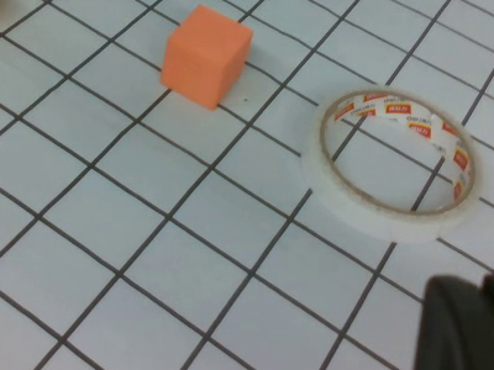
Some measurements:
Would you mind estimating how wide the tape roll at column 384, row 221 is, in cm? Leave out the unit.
9.4
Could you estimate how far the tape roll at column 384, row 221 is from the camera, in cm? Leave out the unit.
37.7
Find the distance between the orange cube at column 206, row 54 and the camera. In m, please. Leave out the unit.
0.396
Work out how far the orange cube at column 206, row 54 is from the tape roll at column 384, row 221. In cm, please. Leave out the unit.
12.5
